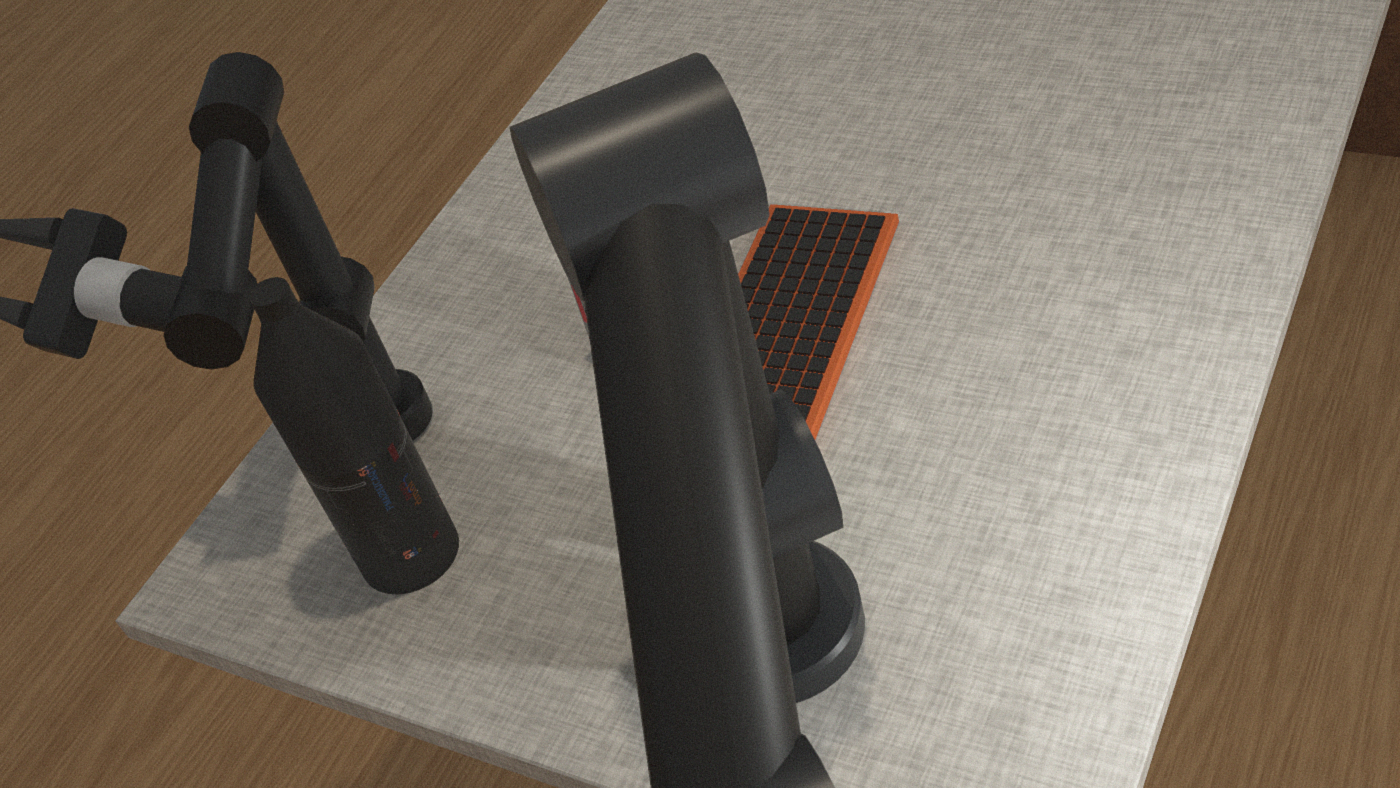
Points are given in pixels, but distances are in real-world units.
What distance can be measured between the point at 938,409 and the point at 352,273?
516 mm

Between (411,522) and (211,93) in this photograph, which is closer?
(211,93)

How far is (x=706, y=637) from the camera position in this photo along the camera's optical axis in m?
0.822

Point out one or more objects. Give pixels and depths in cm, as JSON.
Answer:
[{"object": "bottle", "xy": [350, 443], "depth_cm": 121.1}]

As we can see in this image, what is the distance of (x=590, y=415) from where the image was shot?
1440 millimetres

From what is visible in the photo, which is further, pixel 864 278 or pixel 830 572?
pixel 864 278

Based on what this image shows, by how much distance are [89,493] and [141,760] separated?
59.7 centimetres

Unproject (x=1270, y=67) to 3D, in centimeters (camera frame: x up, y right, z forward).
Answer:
(32.4, 56.5, 158.1)

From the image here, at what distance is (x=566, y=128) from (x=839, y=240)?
2.155 feet

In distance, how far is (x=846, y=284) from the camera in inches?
57.68

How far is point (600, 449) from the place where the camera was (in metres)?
1.409

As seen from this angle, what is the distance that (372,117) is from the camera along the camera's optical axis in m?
3.351

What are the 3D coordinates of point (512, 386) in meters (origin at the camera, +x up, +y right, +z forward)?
(0.007, -0.175, 1.486)

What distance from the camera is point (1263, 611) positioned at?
211.9 cm

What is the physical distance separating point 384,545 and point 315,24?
2633 mm

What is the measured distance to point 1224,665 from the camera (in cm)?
207.6

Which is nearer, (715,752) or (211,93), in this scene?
(715,752)

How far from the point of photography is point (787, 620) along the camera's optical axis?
1166 millimetres
